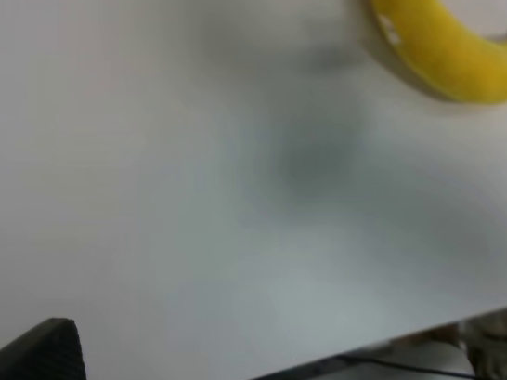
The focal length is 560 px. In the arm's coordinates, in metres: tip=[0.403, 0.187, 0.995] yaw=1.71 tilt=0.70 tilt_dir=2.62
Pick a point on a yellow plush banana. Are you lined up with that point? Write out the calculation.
Yellow plush banana: pixel (474, 69)
Going straight down, the gripper lands at: (117, 317)
Offset right in the picture: about 0.240 m
Offset up in the picture: about 0.167 m
Picture right, in the arm's axes = (cos(yaw), sin(yaw)) = (cos(1.71), sin(1.71)) = (-0.139, 0.990)
Picture up, in the arm's axes = (-sin(yaw), cos(yaw)) = (-0.990, -0.139)
Move = offset right * picture right + offset up * picture up = 0.240 * (-0.139, 0.990) + 0.167 * (-0.990, -0.139) = (-0.199, 0.214) m
Goal = tip + move = (0.403, 0.187) + (-0.199, 0.214) = (0.204, 0.401) m
Length of the move = sqrt((-0.199)^2 + 0.214^2) = 0.292 m
Lined up (within 0.02 m)? 0.292 >= 0.02, so no
